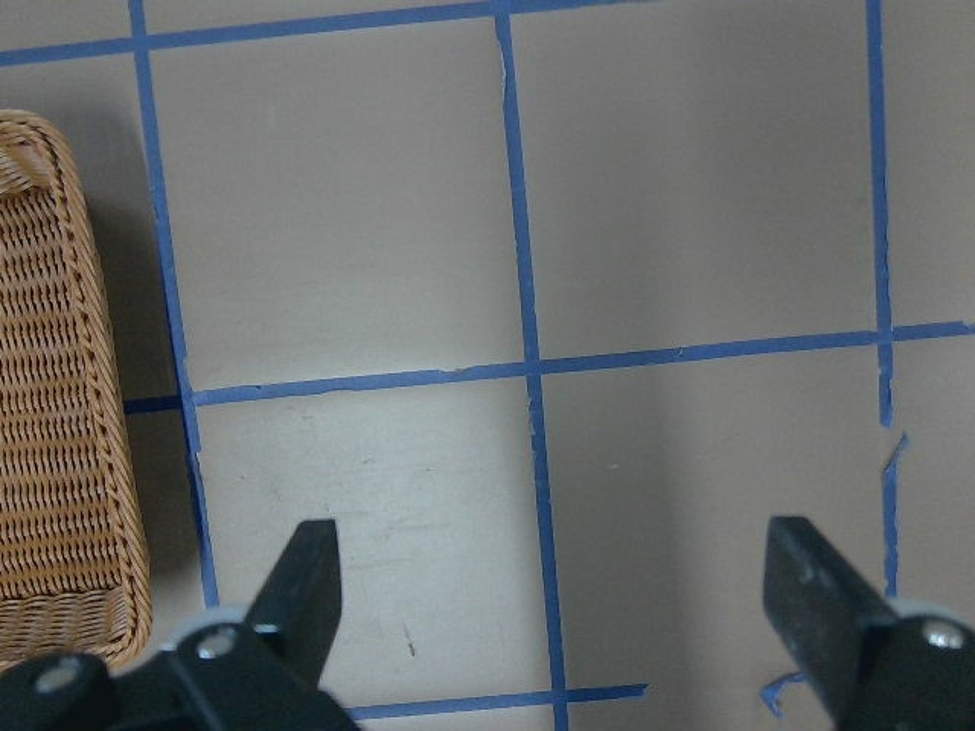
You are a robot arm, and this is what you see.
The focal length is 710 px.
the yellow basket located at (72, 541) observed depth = 0.472 metres.
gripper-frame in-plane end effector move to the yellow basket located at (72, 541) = Left: 0.302 metres, down: 0.142 metres.
